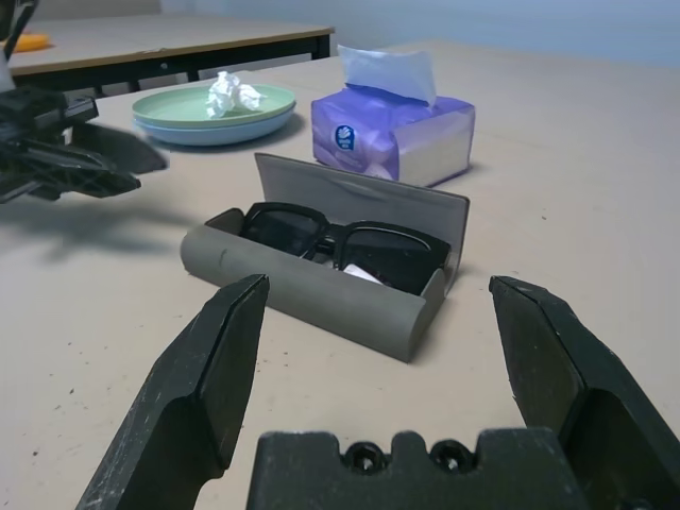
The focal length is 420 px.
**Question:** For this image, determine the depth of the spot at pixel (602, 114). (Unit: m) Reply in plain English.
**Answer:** In this image, the depth of the spot at pixel (602, 114) is roughly 0.55 m.

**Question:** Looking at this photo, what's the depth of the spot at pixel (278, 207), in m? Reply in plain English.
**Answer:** In this image, the depth of the spot at pixel (278, 207) is roughly 0.28 m.

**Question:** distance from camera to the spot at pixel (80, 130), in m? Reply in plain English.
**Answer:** From where the picture was taken, the spot at pixel (80, 130) is about 0.28 m away.

